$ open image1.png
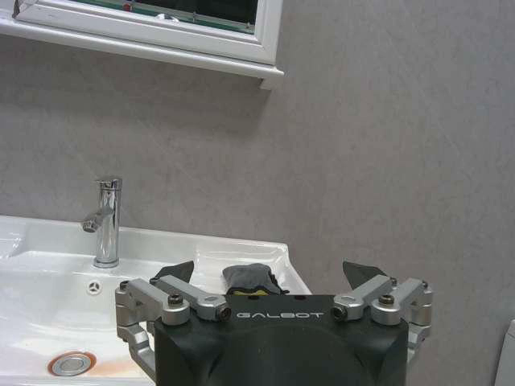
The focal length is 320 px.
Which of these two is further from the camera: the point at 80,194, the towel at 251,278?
The point at 80,194
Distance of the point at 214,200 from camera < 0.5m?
No
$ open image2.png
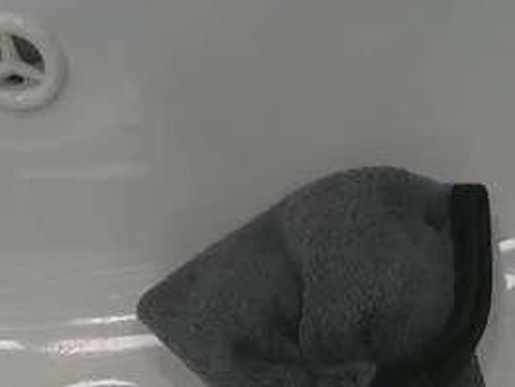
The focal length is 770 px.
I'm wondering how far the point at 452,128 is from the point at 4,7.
~0.140m
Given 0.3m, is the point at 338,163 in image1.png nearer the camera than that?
No
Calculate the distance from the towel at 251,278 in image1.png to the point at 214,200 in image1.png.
~0.243m
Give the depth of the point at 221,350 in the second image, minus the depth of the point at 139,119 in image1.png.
-0.494m
